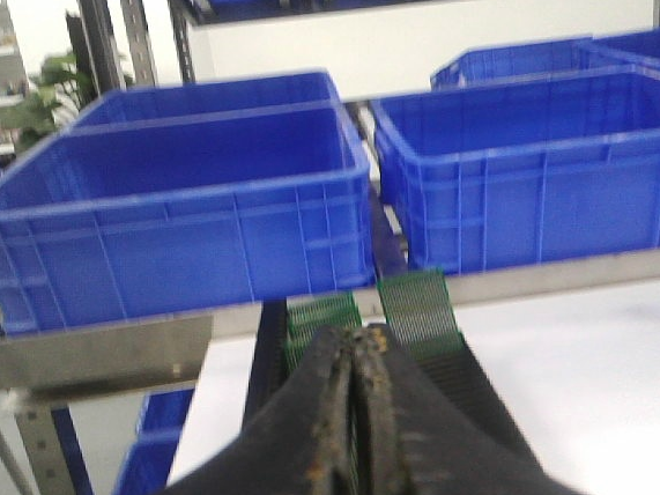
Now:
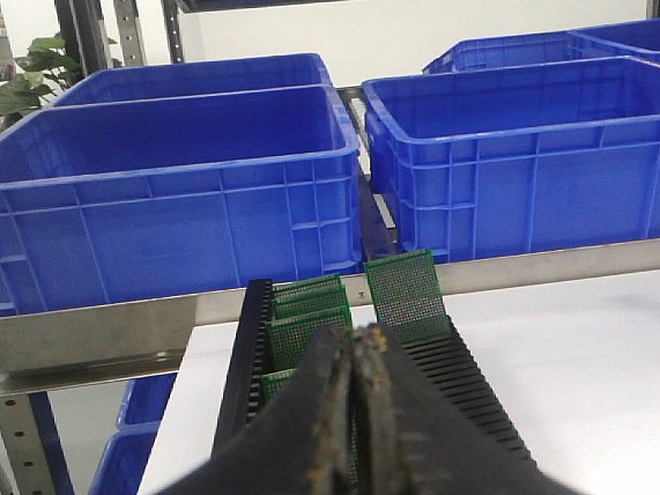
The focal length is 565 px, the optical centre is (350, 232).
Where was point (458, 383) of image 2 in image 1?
[468, 395]
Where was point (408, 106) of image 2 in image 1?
[417, 122]
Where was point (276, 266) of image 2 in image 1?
[290, 282]
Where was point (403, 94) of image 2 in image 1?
[412, 109]
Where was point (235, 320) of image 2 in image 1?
[251, 338]
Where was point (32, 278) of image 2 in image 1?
[54, 299]
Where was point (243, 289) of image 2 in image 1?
[259, 308]
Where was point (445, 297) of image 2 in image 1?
[456, 312]
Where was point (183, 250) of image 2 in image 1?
[199, 269]
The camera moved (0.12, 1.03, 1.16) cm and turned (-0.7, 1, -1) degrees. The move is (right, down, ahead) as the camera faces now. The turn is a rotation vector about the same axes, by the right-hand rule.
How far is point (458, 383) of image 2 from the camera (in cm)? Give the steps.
Match in image 1: (468, 395)
Lens distortion: small
Without the rotation = (468, 395) rotated by (0.7, -1, 1) degrees = (455, 389)
Disparity in y = 389 - 383 = 6 px, too small to triangulate
Depth by eye: about 41.9 cm
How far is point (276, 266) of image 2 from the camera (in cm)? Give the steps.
Match in image 1: (290, 282)
Lens distortion: small
Without the rotation = (290, 282) rotated by (0.7, -1, 1) degrees = (279, 274)
Disparity in y = 274 - 266 = 8 px, too small to triangulate
Depth by eye: about 62.3 cm
